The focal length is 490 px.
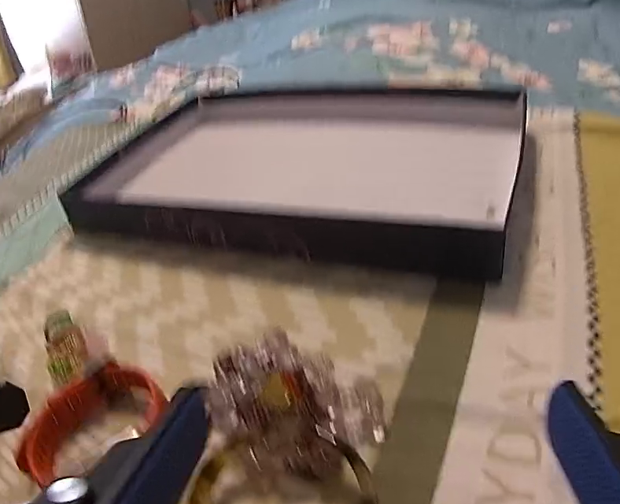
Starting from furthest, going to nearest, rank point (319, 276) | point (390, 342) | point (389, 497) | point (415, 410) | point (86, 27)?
point (86, 27) → point (319, 276) → point (390, 342) → point (415, 410) → point (389, 497)

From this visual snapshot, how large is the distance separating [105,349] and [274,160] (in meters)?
0.188

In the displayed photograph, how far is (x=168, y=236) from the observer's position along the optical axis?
0.932 ft

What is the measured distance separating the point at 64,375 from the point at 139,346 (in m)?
0.043

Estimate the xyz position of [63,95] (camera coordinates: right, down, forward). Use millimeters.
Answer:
(-1296, -800, 2181)

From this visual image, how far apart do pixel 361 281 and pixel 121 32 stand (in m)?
2.733

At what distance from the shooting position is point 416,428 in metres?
0.159

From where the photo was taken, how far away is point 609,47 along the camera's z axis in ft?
2.677

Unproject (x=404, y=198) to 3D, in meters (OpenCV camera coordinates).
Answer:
(0.055, -0.031, 0.279)

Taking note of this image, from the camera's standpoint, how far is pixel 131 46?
2.478m

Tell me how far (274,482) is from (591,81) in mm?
781

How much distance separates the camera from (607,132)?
0.965 feet

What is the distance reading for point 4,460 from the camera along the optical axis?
0.175 m

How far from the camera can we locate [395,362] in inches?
7.30

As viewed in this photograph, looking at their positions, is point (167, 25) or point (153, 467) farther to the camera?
point (167, 25)

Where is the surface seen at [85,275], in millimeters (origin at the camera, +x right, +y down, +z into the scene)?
(-143, 14, 282)

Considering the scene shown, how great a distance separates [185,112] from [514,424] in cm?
38.8

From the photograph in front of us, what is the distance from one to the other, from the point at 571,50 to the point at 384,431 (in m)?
0.938

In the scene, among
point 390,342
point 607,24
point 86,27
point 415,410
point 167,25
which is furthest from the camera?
point 167,25

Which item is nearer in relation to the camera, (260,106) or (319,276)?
(319,276)

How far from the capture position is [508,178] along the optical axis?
0.278 m

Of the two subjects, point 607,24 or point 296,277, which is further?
point 607,24

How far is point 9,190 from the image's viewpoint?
0.445 m
